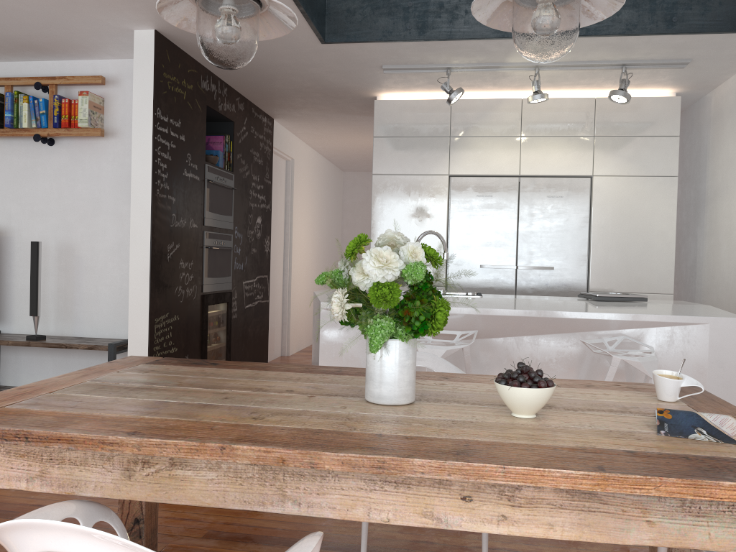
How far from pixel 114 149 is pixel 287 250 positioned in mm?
2843

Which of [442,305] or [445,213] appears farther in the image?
[445,213]

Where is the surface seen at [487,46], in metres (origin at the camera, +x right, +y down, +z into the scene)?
(0.77, -1.48, 4.11)

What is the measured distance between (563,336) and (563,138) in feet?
7.64

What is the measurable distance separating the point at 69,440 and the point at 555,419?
107cm

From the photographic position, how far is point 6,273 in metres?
4.76

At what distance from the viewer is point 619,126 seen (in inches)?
197

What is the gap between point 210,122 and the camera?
5.38 meters

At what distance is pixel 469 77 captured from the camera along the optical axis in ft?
15.8

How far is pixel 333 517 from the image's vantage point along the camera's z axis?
1.25 meters

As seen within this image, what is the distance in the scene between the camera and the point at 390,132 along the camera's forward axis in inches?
208

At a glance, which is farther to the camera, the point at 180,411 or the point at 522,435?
the point at 180,411

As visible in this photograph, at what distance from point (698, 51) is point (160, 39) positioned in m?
3.44

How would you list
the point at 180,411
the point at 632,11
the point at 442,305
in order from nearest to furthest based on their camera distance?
the point at 180,411
the point at 442,305
the point at 632,11

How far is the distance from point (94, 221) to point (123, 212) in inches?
9.2

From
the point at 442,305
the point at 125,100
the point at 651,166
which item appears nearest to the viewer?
the point at 442,305

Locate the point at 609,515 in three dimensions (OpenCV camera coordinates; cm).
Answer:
(44, 44, 117)

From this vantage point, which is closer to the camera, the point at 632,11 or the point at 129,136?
the point at 632,11

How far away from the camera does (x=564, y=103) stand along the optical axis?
5.06 metres

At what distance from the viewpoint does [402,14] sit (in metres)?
4.02

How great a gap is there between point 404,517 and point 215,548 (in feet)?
4.76

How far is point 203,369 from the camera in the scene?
2.04m

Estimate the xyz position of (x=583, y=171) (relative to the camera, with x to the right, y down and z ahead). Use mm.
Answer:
(1710, -828, 5045)
